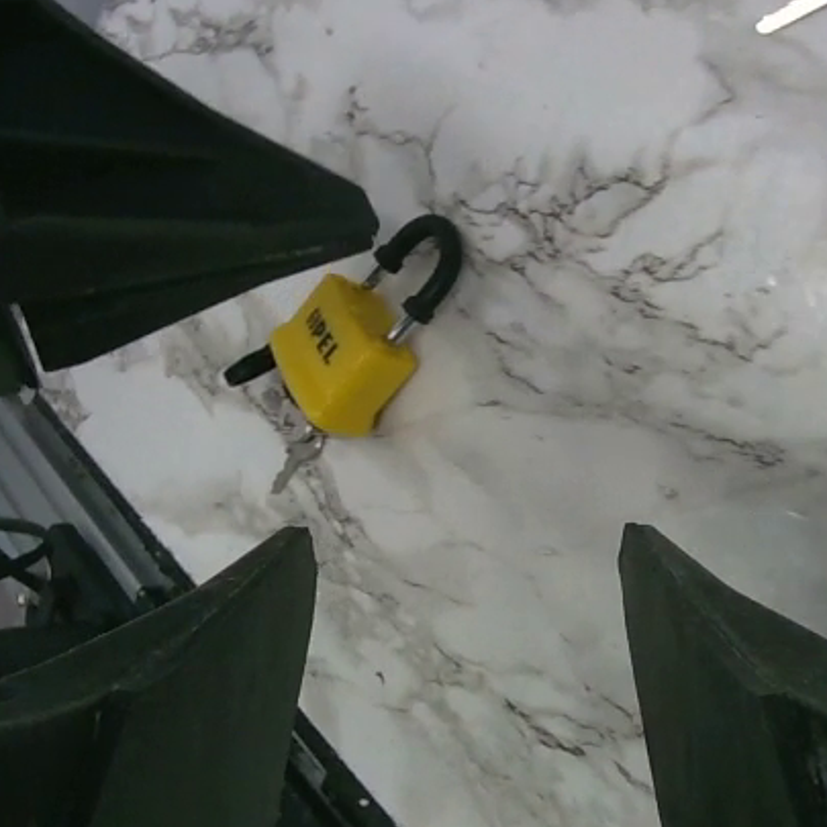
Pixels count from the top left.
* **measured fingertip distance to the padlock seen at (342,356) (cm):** 13.0
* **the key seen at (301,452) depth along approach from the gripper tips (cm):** 11.9
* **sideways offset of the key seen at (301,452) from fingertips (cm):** 7.1 left
